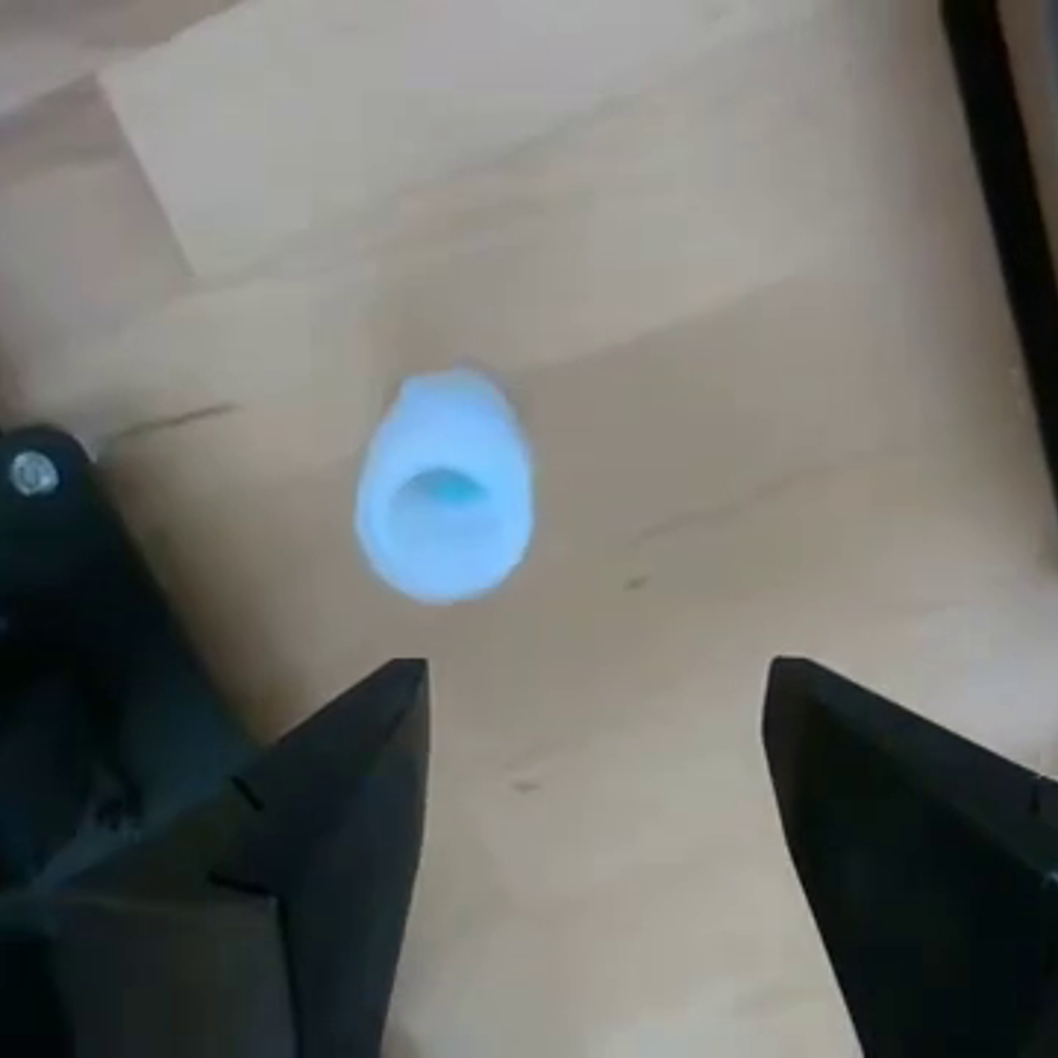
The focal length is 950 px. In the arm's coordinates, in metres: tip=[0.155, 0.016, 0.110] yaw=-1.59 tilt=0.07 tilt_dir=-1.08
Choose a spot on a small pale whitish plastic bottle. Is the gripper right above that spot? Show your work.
Small pale whitish plastic bottle: pixel (445, 495)
Going straight down, the gripper lands at: (543, 533)
Gap right in the picture: about -0.017 m
Gap up in the picture: about 0.008 m
Picture right, in the arm's axes = (cos(yaw), sin(yaw)) = (cos(-1.59), sin(-1.59)) = (-0.019, -1.000)
Picture up, in the arm's axes = (-sin(yaw), cos(yaw)) = (1.000, -0.019)
Move = gap right * picture right + gap up * picture up = -0.017 * (-0.019, -1.000) + 0.008 * (1.000, -0.019) = (0.008, 0.017) m
New position = tip + move = (0.155, 0.016) + (0.008, 0.017) = (0.163, 0.033) m
Distance to move = sqrt(0.008^2 + 0.017^2) = 0.019 m
Lined up (within 0.02 m)? 0.019 < 0.02, so yes
